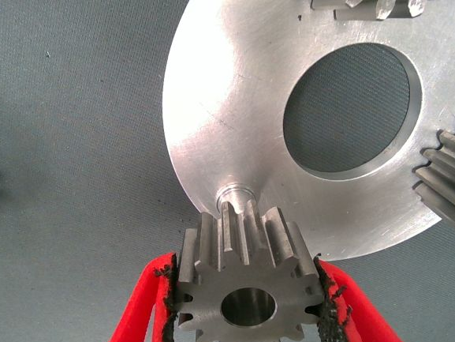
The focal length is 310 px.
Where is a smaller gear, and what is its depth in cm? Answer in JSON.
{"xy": [249, 283], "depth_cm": 8.1}
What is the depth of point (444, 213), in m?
0.115
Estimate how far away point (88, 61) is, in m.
0.108
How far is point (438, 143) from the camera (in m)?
0.122
